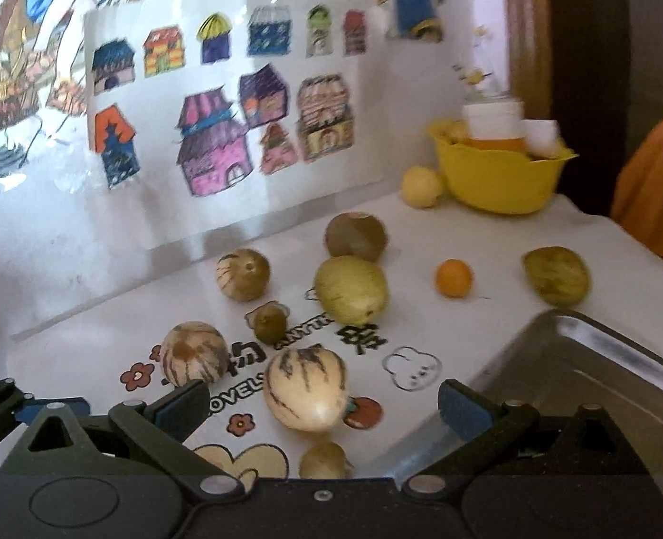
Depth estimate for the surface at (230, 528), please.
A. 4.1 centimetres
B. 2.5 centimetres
A.
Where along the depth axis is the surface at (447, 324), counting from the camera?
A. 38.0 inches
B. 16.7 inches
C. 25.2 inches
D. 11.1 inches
D.
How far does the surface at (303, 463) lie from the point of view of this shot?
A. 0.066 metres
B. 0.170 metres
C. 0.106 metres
B.
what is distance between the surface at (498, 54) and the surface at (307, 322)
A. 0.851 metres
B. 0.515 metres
B.
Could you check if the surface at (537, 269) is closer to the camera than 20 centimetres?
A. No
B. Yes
A.
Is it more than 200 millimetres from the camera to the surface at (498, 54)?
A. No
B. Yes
B.
